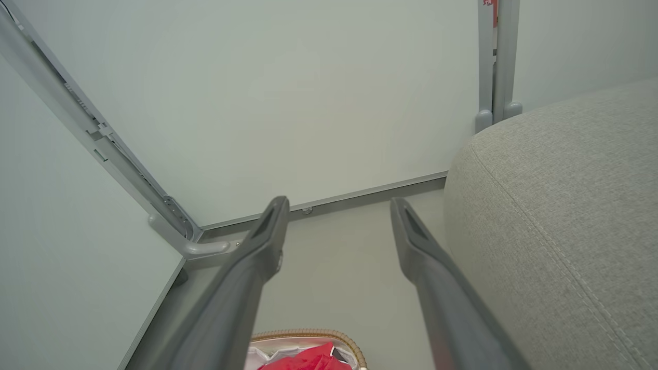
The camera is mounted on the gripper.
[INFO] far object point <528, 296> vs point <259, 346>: point <259, 346>
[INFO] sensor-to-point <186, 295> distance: 78.1 cm
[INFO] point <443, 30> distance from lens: 52.4 cm
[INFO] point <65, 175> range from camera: 53.7 cm
